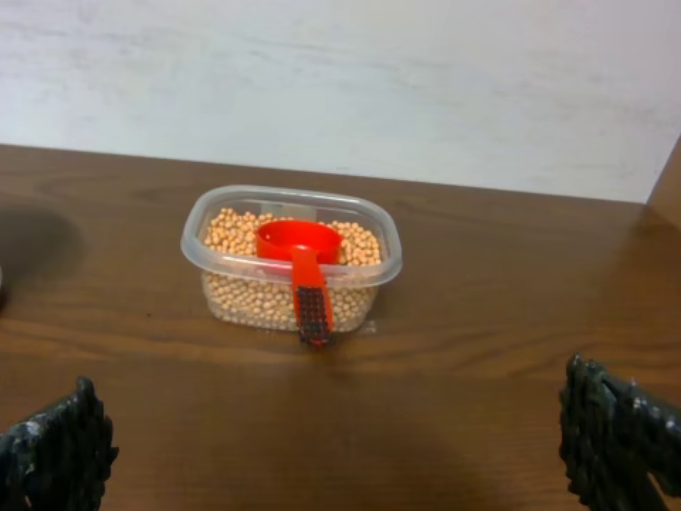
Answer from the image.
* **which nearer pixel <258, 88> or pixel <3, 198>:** Pixel <3, 198>.
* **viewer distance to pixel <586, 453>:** 8.2 cm.
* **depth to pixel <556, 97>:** 59.4 cm.
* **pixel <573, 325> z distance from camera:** 41.4 cm.
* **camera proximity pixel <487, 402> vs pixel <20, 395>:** Pixel <20, 395>.
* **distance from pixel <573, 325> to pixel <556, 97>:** 32.6 cm.
